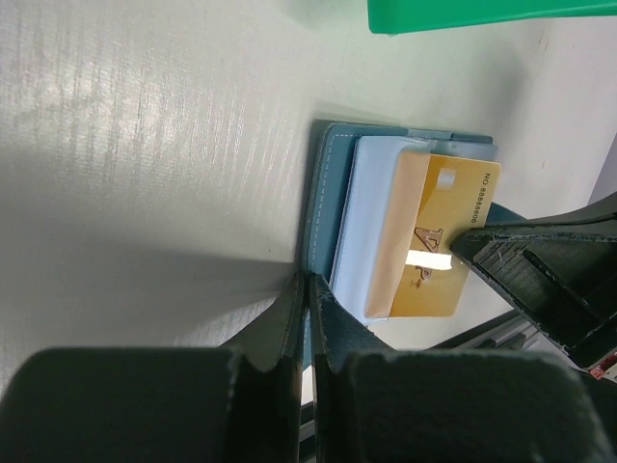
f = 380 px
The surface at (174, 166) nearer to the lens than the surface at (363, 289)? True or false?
True
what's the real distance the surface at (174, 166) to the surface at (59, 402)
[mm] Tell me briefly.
The 3D distance between the surface at (174, 166) and the surface at (59, 402) comes to 78 mm.
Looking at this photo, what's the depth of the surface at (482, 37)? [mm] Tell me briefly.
In this image, the depth of the surface at (482, 37) is roughly 196 mm.
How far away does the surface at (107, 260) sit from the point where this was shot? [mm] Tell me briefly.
The surface at (107, 260) has a depth from the camera of 95 mm.
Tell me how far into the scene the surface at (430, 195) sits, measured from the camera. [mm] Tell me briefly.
The surface at (430, 195) has a depth from the camera of 177 mm.
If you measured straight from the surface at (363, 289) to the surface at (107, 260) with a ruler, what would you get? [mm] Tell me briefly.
As the crow flies, the surface at (363, 289) to the surface at (107, 260) is 110 mm.
